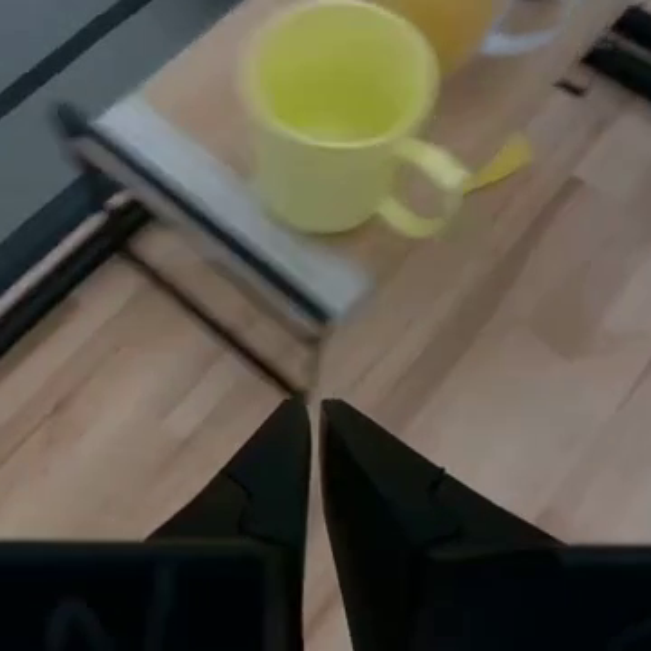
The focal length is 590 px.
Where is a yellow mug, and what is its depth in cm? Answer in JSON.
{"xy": [339, 80], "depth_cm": 29.0}
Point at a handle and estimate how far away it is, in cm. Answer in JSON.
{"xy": [431, 160], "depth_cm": 26.3}
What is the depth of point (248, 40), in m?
0.380
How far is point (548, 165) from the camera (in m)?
0.526
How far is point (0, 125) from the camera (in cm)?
150.6
